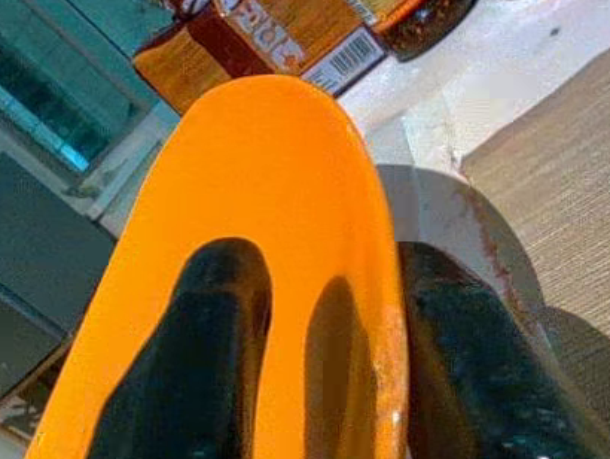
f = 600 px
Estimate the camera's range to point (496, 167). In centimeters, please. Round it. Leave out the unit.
20
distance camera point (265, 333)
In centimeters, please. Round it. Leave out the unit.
9
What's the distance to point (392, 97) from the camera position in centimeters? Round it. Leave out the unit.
34
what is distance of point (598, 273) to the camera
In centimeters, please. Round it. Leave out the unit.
13
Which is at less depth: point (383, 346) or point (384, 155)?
point (383, 346)
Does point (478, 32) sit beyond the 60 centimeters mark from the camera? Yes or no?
no
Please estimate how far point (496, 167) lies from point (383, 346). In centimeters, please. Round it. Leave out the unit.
14
